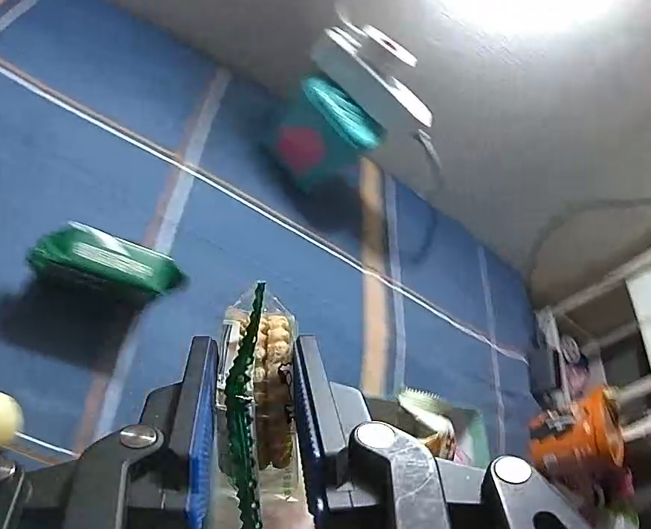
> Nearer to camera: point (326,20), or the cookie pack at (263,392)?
the cookie pack at (263,392)
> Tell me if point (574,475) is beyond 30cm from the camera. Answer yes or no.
yes
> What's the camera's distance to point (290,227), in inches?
~15.5in
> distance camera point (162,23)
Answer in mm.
~388mm
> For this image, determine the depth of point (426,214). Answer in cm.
~58.5cm
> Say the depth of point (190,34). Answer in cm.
~40.2cm
